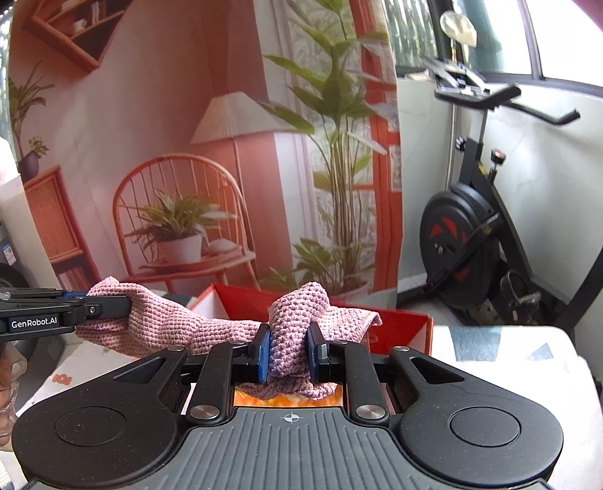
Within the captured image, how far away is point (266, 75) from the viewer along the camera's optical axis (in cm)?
62.8

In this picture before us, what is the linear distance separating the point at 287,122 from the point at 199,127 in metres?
0.238

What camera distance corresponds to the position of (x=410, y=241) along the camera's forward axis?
1.279 metres

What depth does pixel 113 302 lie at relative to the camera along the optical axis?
7.79 inches

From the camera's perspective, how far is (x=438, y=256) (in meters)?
1.067

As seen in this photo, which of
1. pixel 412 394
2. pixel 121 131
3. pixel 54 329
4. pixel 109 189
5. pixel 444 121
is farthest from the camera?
pixel 444 121

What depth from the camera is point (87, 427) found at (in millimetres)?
42

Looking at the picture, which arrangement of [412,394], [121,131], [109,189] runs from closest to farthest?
[412,394]
[121,131]
[109,189]

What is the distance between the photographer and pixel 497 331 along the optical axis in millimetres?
392

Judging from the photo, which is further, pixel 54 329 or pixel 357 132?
pixel 357 132

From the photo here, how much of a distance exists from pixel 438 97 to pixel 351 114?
0.261m

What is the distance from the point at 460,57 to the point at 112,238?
5.532ft

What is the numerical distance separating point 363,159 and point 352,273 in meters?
0.381

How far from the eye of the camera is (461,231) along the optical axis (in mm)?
899

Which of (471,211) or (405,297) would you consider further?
(405,297)

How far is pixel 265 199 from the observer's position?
79.7 cm

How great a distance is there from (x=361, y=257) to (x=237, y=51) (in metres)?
0.745

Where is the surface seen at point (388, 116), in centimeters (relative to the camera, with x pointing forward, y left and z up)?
(72.2, -29.9, 44.0)

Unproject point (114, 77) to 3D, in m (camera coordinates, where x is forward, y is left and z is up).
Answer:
(0.541, 0.486, 0.518)

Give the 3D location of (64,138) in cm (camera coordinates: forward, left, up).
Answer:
(57.9, 67.2, 37.6)

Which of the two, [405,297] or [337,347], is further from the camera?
[405,297]

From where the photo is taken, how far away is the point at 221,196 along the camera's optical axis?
772 millimetres

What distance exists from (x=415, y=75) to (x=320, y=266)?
39.43 inches
